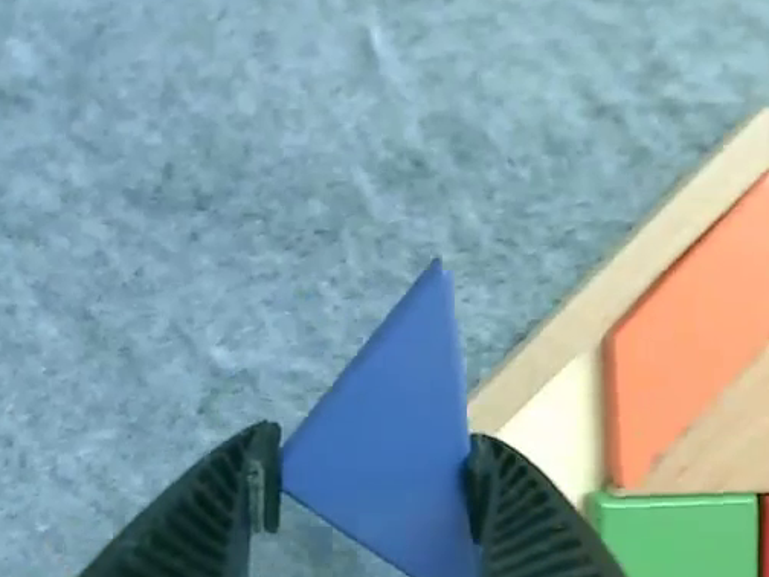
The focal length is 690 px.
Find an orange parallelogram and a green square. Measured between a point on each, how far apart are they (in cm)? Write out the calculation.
Orange parallelogram: pixel (693, 319), depth ≈ 15.4 cm
Green square: pixel (678, 539), depth ≈ 15.8 cm
Difference across the image ≈ 5.0 cm
Depth difference = 15.8 - 15.4 = 0.4 cm
Distance = sqrt(difference across the image^2 + depth difference^2) = sqrt(5.0^2 + 0.4^2) = 5.0 cm
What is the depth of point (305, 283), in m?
0.17
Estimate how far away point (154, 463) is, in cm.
17.6
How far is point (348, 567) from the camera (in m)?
0.17
